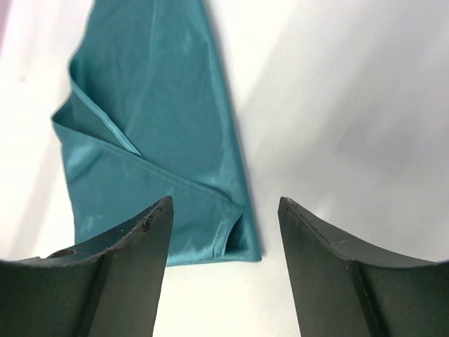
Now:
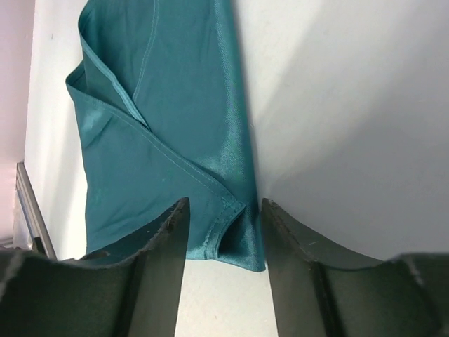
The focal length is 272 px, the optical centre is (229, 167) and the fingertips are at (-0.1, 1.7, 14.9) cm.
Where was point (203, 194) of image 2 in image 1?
[206, 204]
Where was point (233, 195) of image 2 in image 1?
[233, 202]
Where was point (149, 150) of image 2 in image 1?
[145, 176]
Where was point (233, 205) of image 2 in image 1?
[234, 210]
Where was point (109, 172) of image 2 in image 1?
[100, 201]
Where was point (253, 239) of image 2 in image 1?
[251, 236]
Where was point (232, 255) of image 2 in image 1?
[234, 252]
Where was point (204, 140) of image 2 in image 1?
[203, 162]
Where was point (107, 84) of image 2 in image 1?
[98, 122]
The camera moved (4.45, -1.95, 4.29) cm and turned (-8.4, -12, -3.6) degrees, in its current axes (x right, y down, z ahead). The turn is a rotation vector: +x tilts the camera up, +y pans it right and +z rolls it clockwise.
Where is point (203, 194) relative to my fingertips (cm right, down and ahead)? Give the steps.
Same point in image 1: (206, 204)
Lens distortion: small
With the camera's turn undone = (206, 204) rotated by (8.4, 12, 3.6) degrees = (262, 164)
Disparity in x = 262 - 203 = 59 px
Pixels from centre = 262 - 229 = 33 px
Depth = (focal length · move right - pixels from centre · move ahead) / disparity = (272 · 4.45 - 33 · 4.29) / 59 = (1210.4 - 141.57) / 59 = 1068.83 / 59 = 18.1 cm
Right of the camera = (x - centre x) · depth / focal length = (203 - 229) · 18.1 / 272 = -1.7 cm
Down from the camera = (y - centre y) · depth / focal length = (194 - 167) · 18.1 / 272 = 1.8 cm
From the fingertips = (right, down, depth) - fingertips = (-1.7, 1.8, 18.1) - (-0.1, 1.7, 14.9) = (-1.6, 0.1, 3.2) cm
Would the fingertips close on that exact spot? no
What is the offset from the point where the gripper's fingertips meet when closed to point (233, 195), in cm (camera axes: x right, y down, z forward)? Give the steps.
Same point in image 1: (233, 202)
Lens distortion: small
With the camera's turn undone = (233, 202) rotated by (8.4, 12, 3.6) degrees = (290, 164)
Disparity in x = 290 - 233 = 57 px
Pixels from centre = 290 - 229 = 61 px
Depth = (focal length · move right - pixels from centre · move ahead) / disparity = (272 · 4.45 - 61 · 4.29) / 57 = (1210.4 - 261.69) / 57 = 948.71 / 57 = 16.6 cm
Right of the camera = (x - centre x) · depth / focal length = (233 - 229) · 16.6 / 272 = 0.2 cm
Down from the camera = (y - centre y) · depth / focal length = (195 - 167) · 16.6 / 272 = 1.7 cm
From the fingertips = (right, down, depth) - fingertips = (0.2, 1.7, 16.6) - (-0.1, 1.7, 14.9) = (0.3, 0.0, 1.7) cm
Would the fingertips close on that exact spot? maybe
